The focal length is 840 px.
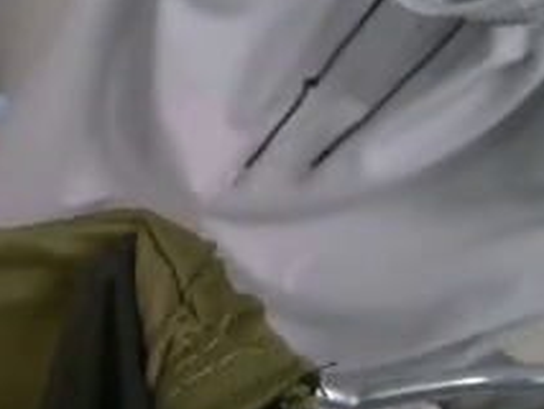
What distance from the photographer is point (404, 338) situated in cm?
66.8

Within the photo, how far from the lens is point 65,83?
0.759 m

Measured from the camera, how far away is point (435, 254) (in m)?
0.614

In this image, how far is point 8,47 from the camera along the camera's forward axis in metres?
1.316

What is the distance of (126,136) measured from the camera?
2.588 feet

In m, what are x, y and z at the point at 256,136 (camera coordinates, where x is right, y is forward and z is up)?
(-0.015, 0.670, 0.052)

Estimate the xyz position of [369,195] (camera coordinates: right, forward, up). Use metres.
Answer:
(0.065, 0.630, 0.005)

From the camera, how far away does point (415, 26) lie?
568mm

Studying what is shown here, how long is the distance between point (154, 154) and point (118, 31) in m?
0.111

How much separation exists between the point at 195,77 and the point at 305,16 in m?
0.100

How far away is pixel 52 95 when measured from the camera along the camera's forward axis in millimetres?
768

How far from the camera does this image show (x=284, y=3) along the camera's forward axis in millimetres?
638

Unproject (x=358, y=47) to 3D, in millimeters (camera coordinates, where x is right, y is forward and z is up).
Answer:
(54, 599, 104)

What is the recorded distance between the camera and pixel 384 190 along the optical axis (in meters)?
0.622

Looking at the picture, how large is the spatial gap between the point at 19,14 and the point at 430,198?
2.831 feet
